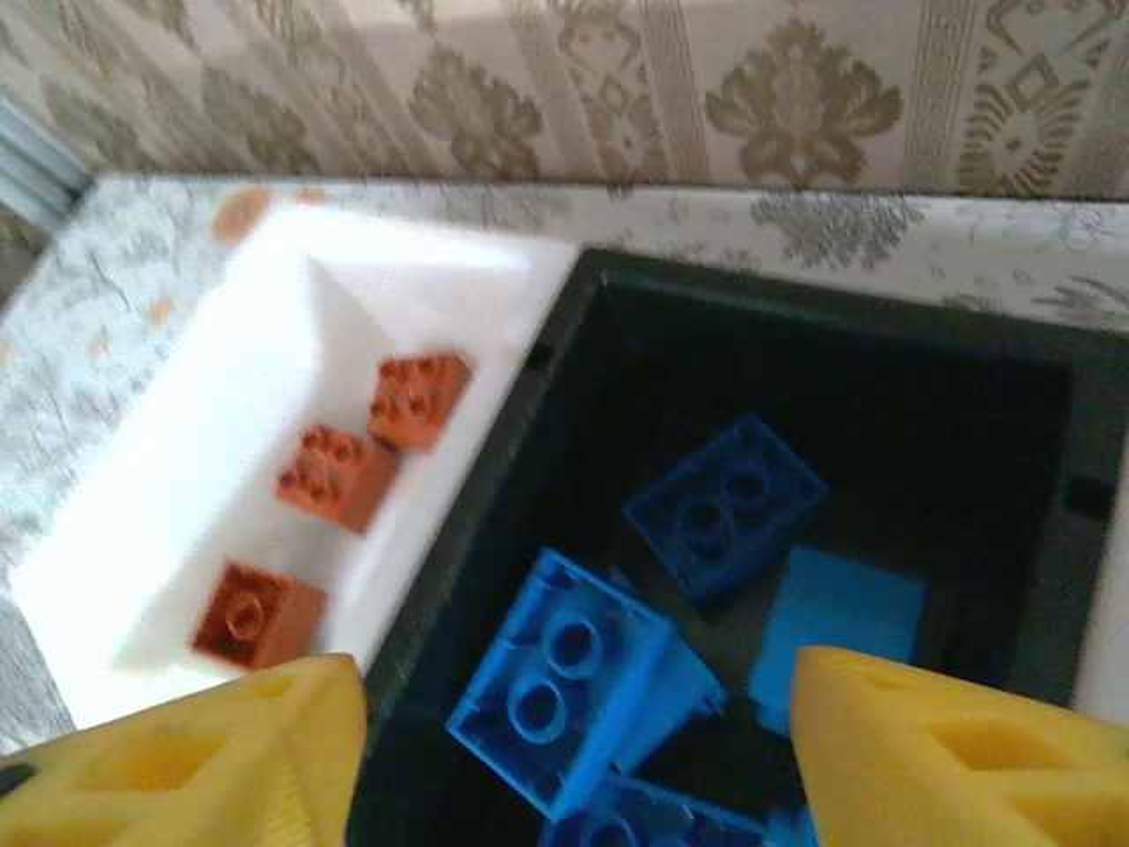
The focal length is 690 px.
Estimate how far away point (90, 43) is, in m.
0.353
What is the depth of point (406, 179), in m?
0.355
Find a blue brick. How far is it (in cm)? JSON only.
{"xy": [574, 680], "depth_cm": 15.3}
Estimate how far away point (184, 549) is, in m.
0.226
